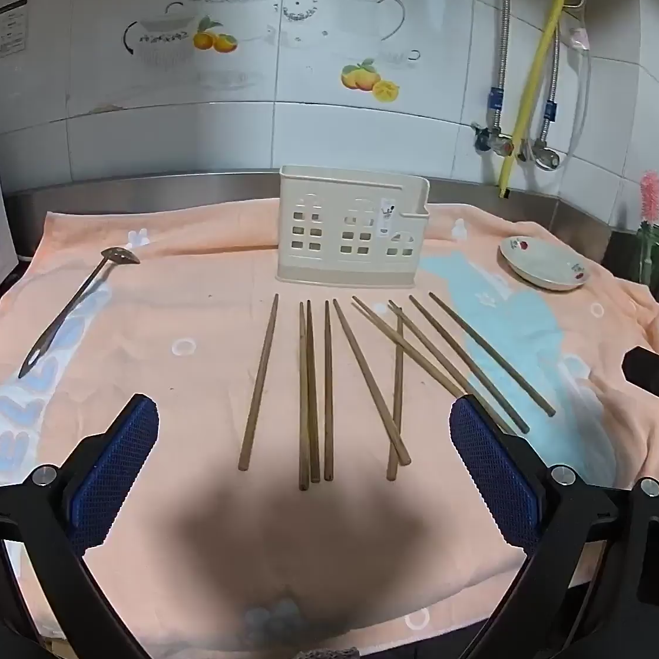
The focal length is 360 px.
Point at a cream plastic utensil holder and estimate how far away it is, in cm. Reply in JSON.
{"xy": [351, 227], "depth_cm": 43.5}
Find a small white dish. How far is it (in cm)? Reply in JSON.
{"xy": [542, 263], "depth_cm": 58.1}
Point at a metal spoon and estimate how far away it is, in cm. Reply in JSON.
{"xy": [46, 339], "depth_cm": 32.4}
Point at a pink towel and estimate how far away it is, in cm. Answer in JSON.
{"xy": [182, 533], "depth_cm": 19.3}
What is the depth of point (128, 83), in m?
0.421
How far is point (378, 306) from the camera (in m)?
0.447
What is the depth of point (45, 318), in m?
0.344
